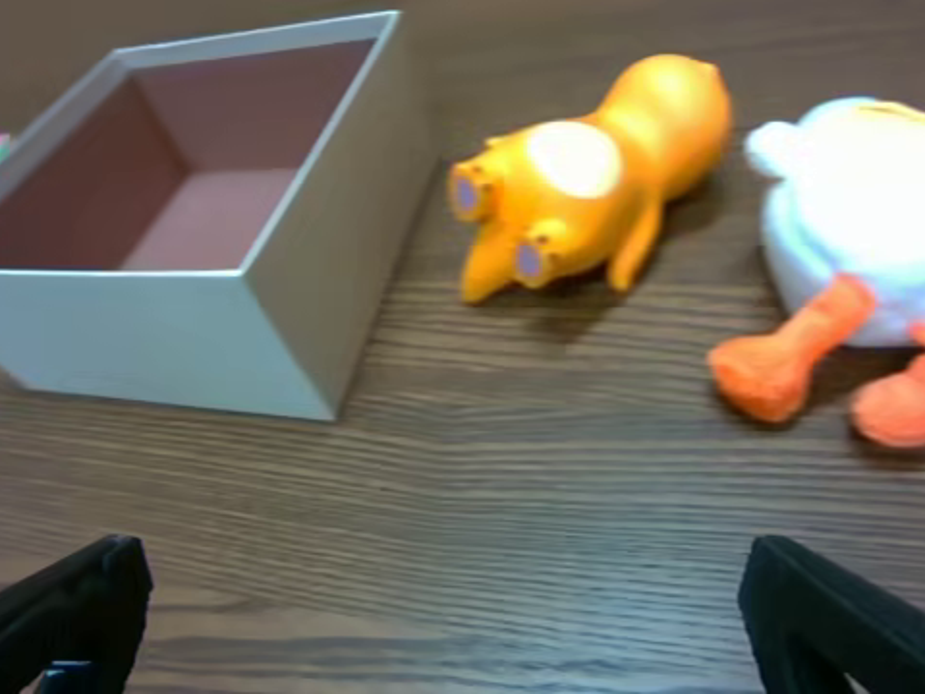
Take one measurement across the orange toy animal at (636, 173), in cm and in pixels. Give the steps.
Physical size: about 13.2 cm
Opposite edges: (468, 261), (730, 125)
Apparent size = sqrt((730 - 468)^2 + (261 - 125)^2) = 295 px
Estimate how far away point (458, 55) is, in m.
0.48
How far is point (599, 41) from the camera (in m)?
0.44
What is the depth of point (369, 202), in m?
0.29
